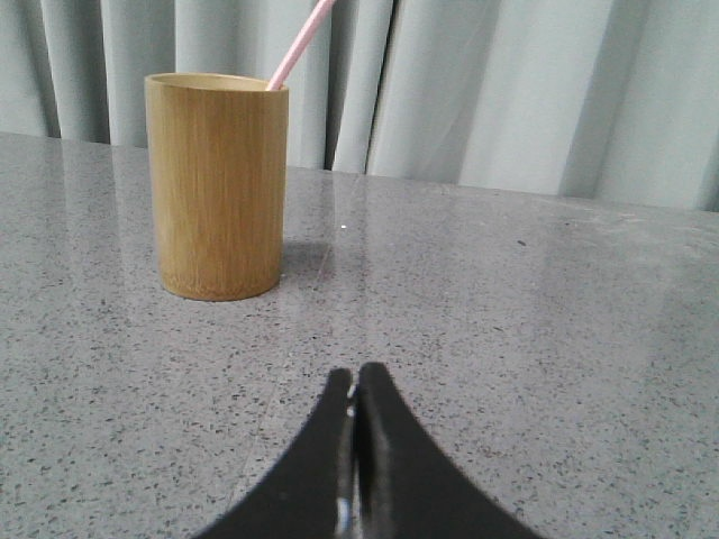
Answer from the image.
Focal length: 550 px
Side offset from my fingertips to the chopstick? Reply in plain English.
3.9 cm to the left to line up with the chopstick.
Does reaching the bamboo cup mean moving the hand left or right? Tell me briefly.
Looks like left.
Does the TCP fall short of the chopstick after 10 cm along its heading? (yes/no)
Yes
